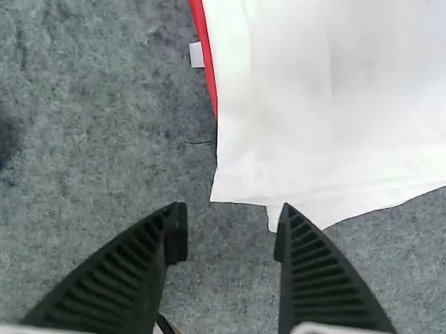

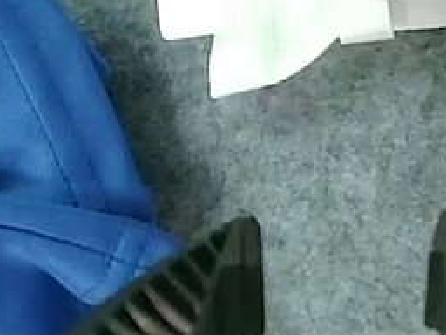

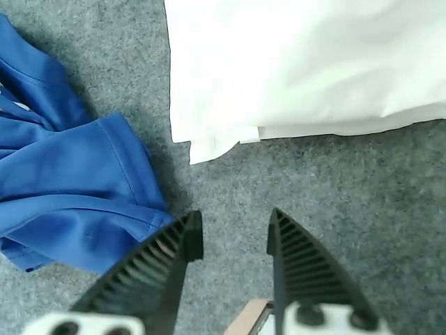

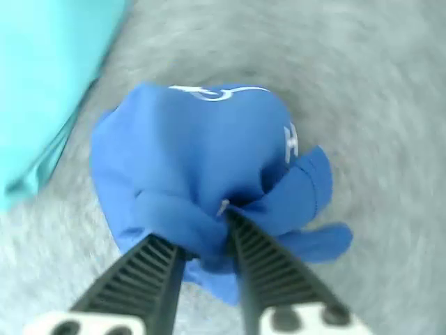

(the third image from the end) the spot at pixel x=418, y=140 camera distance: 8in.
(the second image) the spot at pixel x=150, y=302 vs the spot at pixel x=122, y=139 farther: The spot at pixel x=122, y=139.
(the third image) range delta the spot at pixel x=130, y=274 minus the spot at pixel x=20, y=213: -4in.
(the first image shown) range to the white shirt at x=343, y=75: 7in.
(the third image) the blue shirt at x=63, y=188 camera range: 8in.
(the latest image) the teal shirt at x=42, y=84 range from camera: 10in.
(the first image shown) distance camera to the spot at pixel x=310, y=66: 7in.
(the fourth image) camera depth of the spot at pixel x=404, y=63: 10in.
